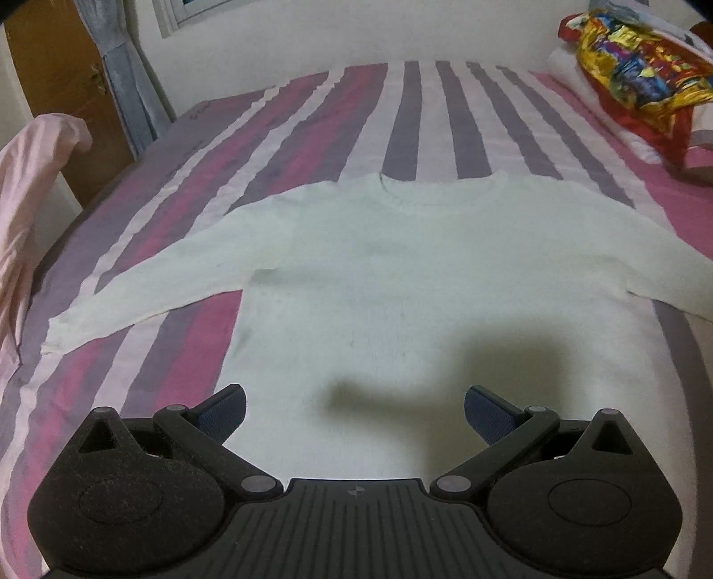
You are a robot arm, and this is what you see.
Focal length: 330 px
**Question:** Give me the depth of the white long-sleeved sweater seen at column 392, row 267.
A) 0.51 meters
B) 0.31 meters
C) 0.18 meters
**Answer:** B

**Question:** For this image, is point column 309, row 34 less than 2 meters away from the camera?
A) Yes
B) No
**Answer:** A

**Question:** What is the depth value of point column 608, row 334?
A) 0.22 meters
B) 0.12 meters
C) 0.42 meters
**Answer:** A

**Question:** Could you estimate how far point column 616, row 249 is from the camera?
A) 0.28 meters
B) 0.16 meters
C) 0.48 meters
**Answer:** A

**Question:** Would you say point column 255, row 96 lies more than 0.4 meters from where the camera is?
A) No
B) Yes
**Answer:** B

